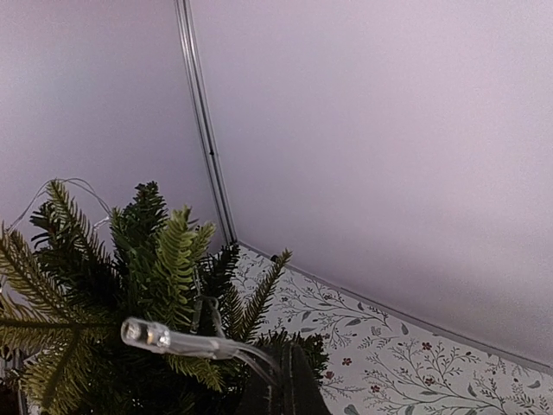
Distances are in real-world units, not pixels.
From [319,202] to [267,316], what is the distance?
0.259 meters

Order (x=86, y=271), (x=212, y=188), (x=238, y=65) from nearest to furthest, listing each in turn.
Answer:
1. (x=86, y=271)
2. (x=238, y=65)
3. (x=212, y=188)

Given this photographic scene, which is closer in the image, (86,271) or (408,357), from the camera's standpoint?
(86,271)

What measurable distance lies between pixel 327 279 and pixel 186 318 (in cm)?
56.6

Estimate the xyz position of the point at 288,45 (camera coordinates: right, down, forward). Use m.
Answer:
(0.019, -0.295, 0.488)

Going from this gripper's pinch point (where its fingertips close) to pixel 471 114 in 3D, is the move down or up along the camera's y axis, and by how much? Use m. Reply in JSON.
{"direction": "up", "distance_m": 0.174}

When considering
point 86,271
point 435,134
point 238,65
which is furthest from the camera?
point 238,65

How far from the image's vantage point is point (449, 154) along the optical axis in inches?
14.41

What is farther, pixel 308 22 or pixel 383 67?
pixel 308 22

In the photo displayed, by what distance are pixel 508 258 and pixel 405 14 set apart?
384 mm

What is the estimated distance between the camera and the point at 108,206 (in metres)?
0.650

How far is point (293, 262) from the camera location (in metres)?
0.747

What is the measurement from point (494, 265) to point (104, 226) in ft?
2.697

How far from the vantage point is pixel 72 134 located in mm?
550

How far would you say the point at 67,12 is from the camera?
0.456 meters

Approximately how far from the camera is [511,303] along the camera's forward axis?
355 millimetres

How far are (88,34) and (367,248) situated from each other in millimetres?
787

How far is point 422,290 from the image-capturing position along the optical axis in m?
0.487

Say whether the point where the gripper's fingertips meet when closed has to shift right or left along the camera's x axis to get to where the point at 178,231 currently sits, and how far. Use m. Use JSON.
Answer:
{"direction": "left", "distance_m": 0.056}

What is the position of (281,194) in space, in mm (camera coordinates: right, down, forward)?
(7, -27, 675)

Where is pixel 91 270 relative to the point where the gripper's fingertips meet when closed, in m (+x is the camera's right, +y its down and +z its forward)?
(-0.107, -0.016, 0.047)

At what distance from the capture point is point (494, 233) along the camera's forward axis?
0.352 m

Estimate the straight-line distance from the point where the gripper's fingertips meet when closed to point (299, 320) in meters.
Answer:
0.499

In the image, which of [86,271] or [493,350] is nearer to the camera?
[86,271]

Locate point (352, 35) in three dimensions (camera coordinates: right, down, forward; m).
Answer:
(0.116, -0.262, 0.393)

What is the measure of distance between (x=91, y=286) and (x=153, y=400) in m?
0.080

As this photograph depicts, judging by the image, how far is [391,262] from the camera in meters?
0.518
